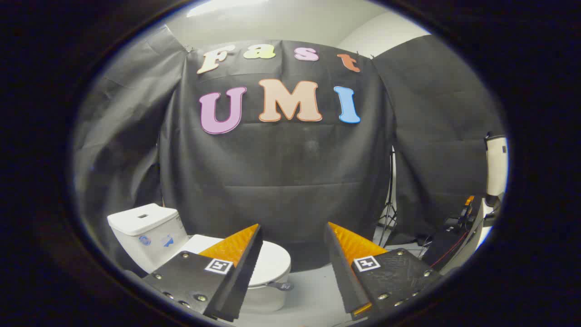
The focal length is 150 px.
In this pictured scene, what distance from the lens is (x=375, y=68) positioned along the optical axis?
89.4 cm

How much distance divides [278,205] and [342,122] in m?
0.663

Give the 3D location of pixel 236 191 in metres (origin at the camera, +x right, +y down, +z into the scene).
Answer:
(-0.304, 0.133, 0.736)

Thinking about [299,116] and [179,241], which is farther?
[299,116]

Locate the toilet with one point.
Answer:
(272,264)

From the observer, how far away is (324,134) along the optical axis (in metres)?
0.807

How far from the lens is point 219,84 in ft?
2.345

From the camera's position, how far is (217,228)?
2.339 feet

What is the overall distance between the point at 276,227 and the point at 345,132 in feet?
2.406

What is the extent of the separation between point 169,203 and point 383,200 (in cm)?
135.2

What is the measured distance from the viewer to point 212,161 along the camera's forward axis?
72.4 cm

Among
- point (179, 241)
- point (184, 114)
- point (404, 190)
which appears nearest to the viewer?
point (179, 241)

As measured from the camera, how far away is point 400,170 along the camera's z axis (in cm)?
82.9

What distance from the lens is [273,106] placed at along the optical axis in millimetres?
758

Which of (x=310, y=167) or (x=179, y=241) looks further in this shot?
(x=310, y=167)

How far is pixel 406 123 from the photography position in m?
0.785

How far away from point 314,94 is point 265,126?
385 millimetres

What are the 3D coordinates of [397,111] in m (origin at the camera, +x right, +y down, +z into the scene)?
(0.778, -0.497, 0.833)
